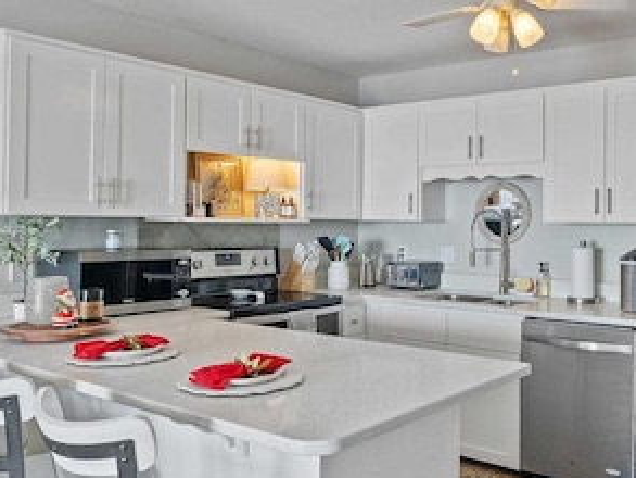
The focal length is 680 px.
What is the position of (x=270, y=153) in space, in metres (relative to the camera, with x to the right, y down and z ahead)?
(-0.26, -0.53, 4.34)

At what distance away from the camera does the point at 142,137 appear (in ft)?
12.3

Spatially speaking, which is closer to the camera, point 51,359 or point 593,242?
point 51,359

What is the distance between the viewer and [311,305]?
163 inches

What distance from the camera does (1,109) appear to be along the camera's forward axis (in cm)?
333

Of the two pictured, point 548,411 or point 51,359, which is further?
point 548,411

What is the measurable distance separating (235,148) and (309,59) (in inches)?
43.8

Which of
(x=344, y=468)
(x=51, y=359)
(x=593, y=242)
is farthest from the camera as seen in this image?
(x=593, y=242)

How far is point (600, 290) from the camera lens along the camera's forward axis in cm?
393

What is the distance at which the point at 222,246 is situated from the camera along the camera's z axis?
451 cm

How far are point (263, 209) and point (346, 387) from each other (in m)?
2.62

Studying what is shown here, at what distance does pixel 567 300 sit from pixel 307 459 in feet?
8.47

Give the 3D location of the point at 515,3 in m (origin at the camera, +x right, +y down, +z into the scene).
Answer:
(0.80, -0.97, 2.67)

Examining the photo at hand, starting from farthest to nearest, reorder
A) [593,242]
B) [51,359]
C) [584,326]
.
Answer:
[593,242], [584,326], [51,359]

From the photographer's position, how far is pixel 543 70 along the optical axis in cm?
429

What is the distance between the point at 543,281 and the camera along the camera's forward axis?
412cm

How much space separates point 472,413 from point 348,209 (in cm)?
170

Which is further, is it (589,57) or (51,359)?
(589,57)

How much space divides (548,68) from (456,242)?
1.34 meters

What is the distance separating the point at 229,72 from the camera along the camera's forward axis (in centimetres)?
455

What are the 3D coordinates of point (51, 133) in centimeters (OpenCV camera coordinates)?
(-117, -48, 344)

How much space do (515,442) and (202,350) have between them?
1936 millimetres

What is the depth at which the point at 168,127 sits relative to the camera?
3.85 meters
